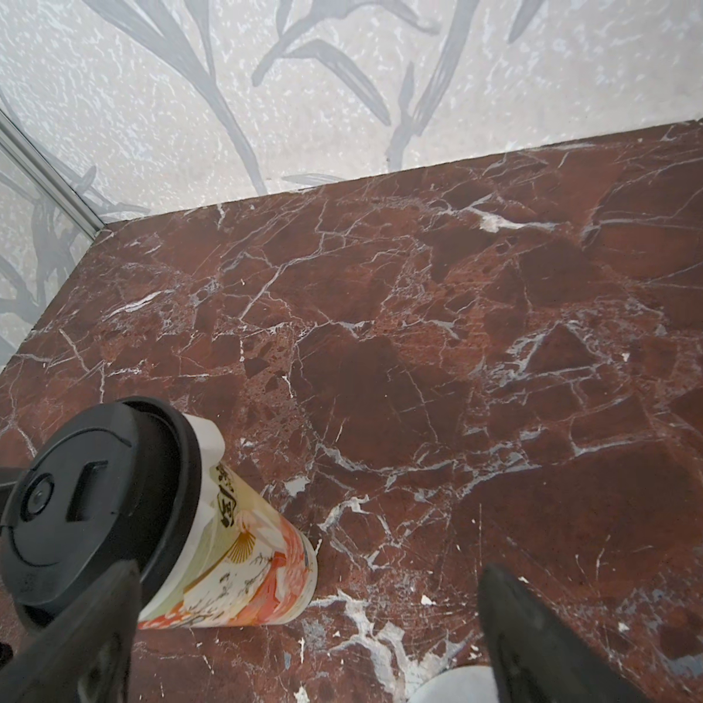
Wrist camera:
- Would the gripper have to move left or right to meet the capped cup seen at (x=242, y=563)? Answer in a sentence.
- Horizontally, the capped cup seen at (x=242, y=563) is offset from the gripper to the left.
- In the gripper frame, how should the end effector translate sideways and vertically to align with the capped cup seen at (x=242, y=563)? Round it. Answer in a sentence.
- The alignment correction needed for the capped cup seen at (x=242, y=563) in the gripper frame is 3 centimeters left and 7 centimeters down.
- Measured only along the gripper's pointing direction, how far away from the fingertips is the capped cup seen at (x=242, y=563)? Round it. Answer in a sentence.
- Depth-wise, along the approach, the capped cup seen at (x=242, y=563) lies in front of the fingers by 6 centimeters.
